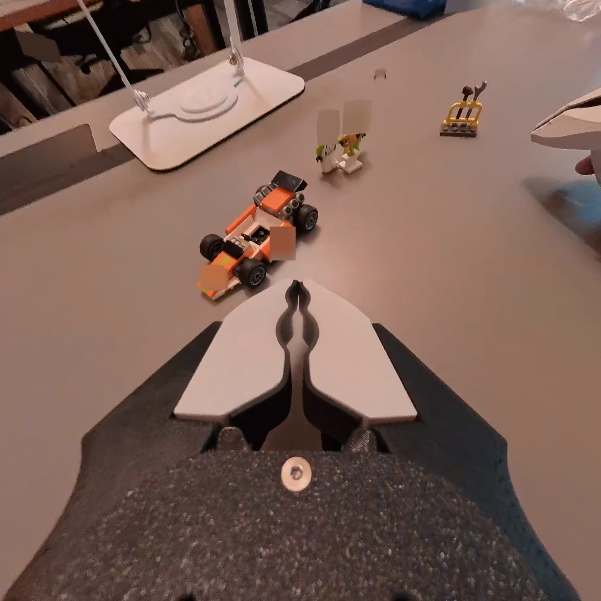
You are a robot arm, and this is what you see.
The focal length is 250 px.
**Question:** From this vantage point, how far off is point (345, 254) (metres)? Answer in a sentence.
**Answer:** Point (345, 254) is at a depth of 0.20 metres.

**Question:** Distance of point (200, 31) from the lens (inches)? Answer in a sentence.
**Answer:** Seen from the camera, point (200, 31) lies at a depth of 74 inches.

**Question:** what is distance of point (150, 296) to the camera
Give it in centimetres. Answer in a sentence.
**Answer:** The z-distance from the camera to point (150, 296) is 20 centimetres.

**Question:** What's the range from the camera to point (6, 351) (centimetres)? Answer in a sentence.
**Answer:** Along the camera's viewing axis, point (6, 351) is 19 centimetres out.

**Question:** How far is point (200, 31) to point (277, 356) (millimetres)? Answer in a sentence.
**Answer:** Measured point to point, point (200, 31) and point (277, 356) are 2823 millimetres apart.

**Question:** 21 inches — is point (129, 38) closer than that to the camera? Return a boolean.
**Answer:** False

